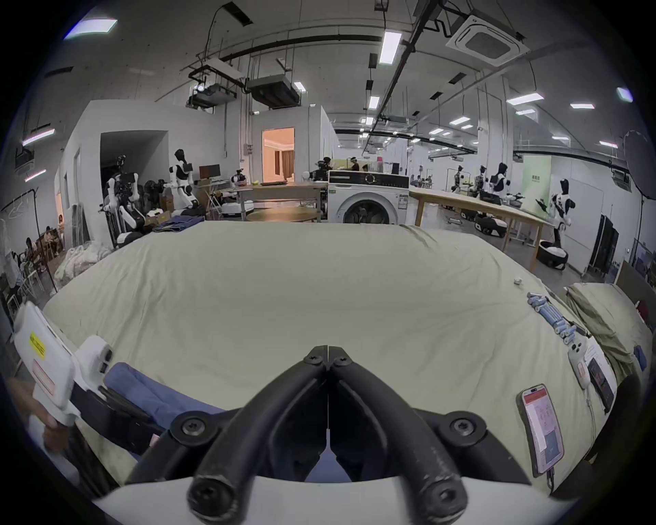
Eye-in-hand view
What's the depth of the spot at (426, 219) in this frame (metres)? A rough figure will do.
Close to 4.0 metres.
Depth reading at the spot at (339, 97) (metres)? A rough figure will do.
Looks like 6.1 metres.
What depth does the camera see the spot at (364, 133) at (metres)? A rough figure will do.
Depth: 6.6 metres.
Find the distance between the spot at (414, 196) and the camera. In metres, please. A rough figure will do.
It's roughly 1.3 metres from the lens.
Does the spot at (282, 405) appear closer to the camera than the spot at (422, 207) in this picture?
Yes
